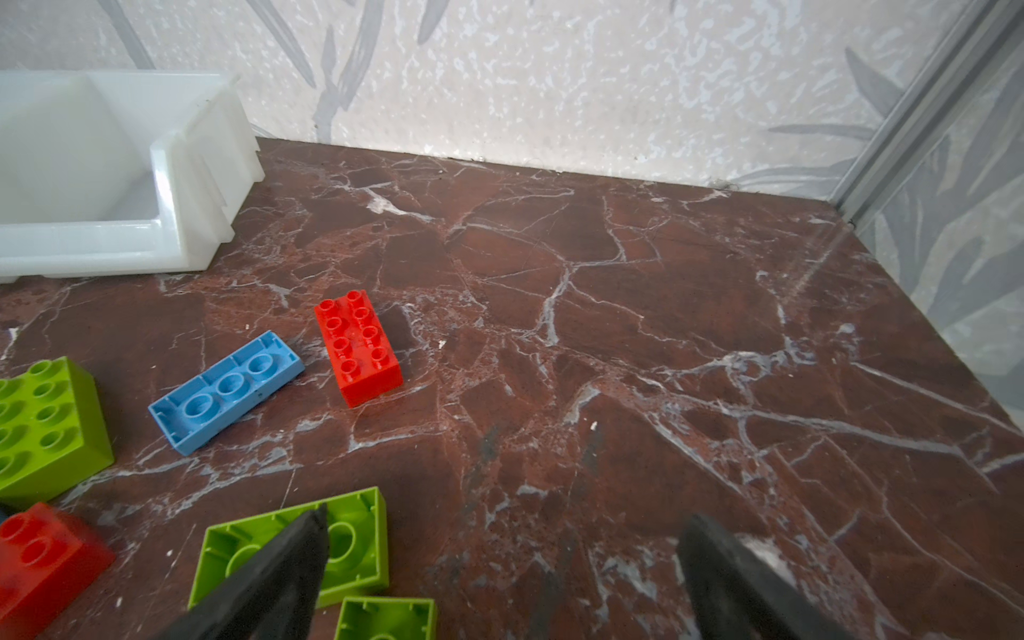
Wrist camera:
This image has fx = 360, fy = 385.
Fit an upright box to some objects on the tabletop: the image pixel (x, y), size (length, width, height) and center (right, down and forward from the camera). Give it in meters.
blue toy brick: [189, 416], [0.064, 0.038, 0.015], [-0.148, 0.036, 0.188] m
red toy brick: [365, 366], [0.063, 0.030, 0.023], [-0.089, 0.015, 0.207] m

